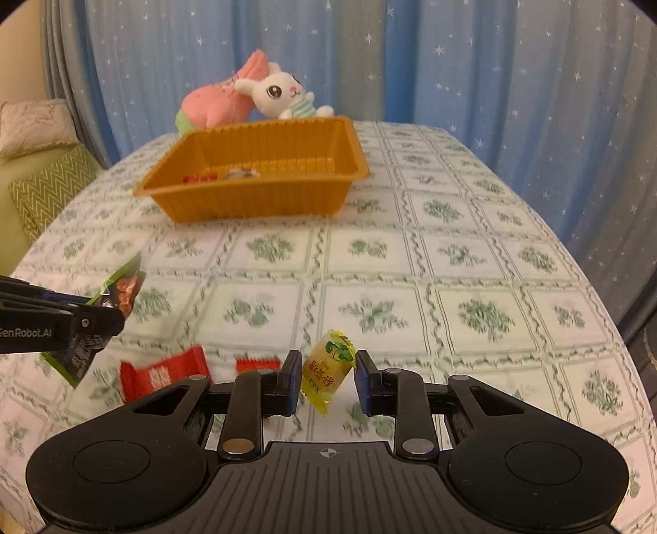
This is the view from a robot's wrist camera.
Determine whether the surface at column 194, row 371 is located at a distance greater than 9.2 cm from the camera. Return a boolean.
true
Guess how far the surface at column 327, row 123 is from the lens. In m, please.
0.427 m
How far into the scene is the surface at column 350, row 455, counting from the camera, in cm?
5.5 cm
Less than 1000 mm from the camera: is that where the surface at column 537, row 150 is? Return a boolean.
true
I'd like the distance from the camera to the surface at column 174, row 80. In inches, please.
30.9 in
